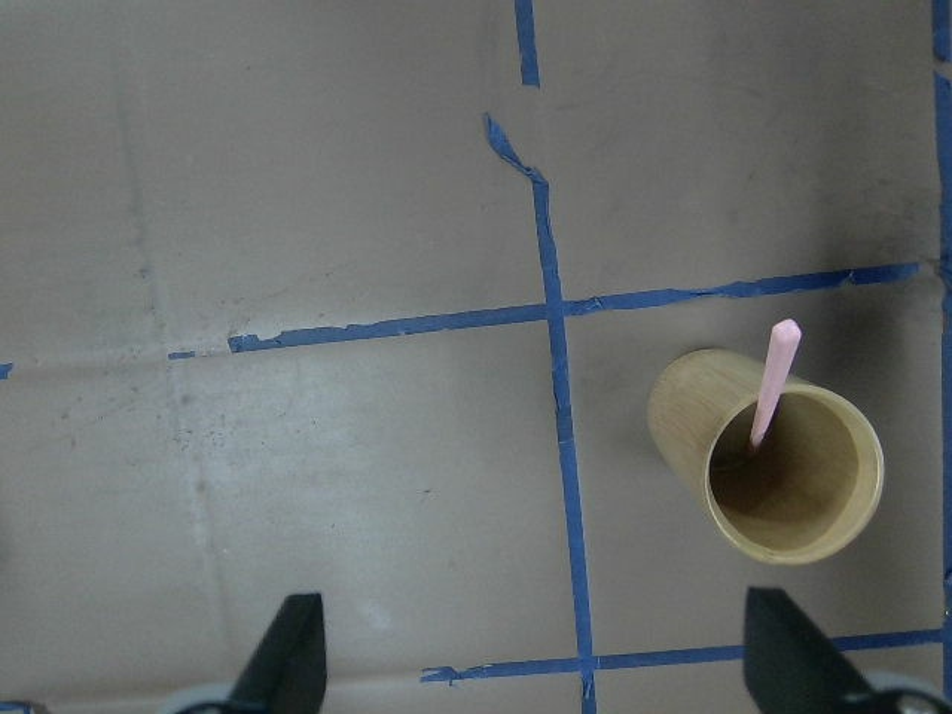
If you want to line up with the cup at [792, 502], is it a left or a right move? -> right
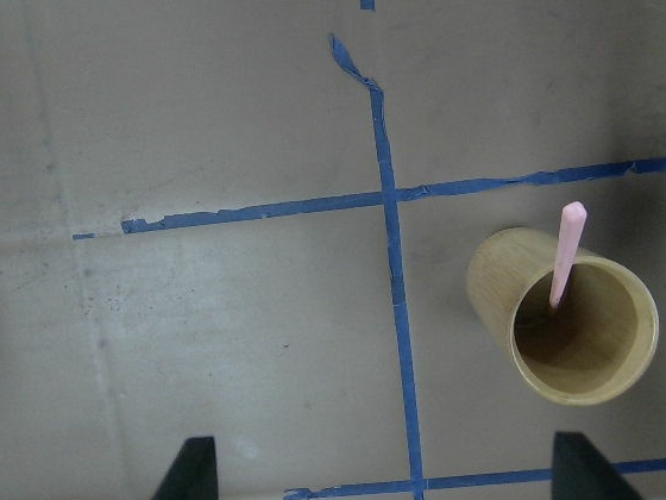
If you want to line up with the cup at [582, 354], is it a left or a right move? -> right
